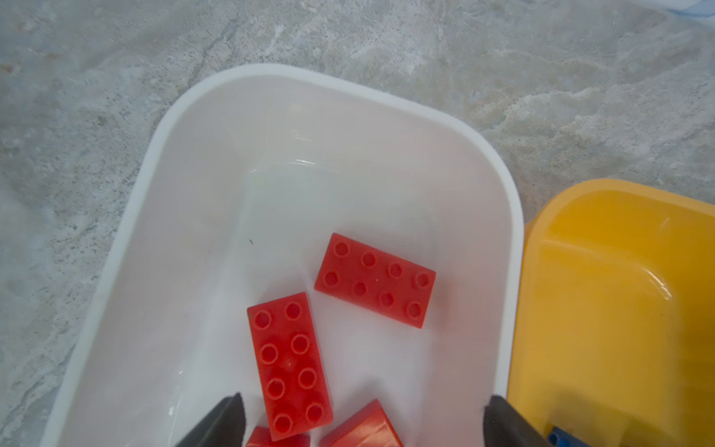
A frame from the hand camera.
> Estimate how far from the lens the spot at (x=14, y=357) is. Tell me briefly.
The spot at (x=14, y=357) appears at a camera distance of 6.5 inches.
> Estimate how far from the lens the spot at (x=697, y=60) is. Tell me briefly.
The spot at (x=697, y=60) appears at a camera distance of 9.9 inches.
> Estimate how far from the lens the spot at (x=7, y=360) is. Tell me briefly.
The spot at (x=7, y=360) appears at a camera distance of 6.5 inches.
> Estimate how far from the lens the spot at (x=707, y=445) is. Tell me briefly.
The spot at (x=707, y=445) appears at a camera distance of 6.7 inches.
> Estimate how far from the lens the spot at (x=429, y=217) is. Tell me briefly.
The spot at (x=429, y=217) appears at a camera distance of 7.7 inches.
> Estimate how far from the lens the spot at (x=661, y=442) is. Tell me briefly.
The spot at (x=661, y=442) appears at a camera distance of 7.2 inches.
